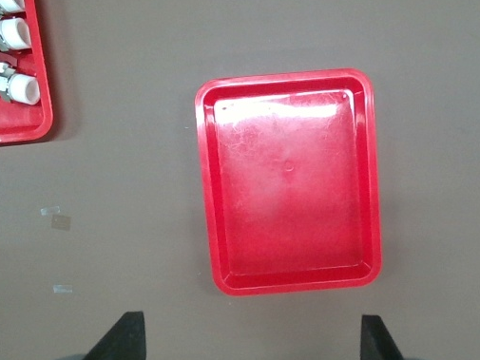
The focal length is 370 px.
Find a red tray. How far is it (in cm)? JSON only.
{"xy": [288, 140], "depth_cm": 57.4}
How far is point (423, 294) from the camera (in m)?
0.60
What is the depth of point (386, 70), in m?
0.56
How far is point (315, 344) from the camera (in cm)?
61.4
